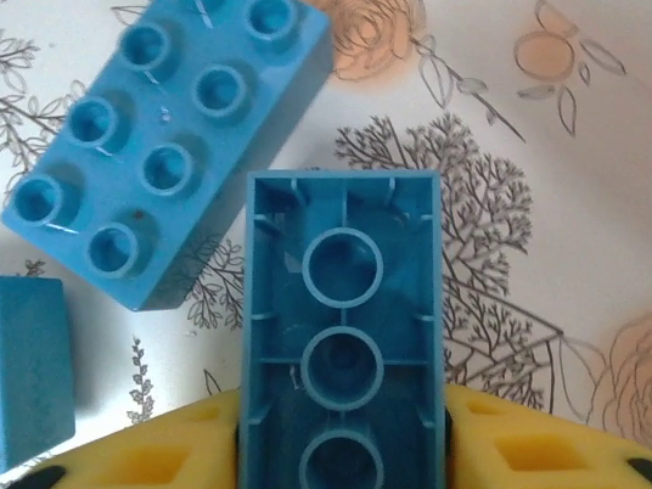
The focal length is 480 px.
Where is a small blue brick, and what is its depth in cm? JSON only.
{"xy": [7, 350], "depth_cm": 7.8}
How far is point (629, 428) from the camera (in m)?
0.09
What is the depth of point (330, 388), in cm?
7.8
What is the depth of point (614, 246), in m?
0.10
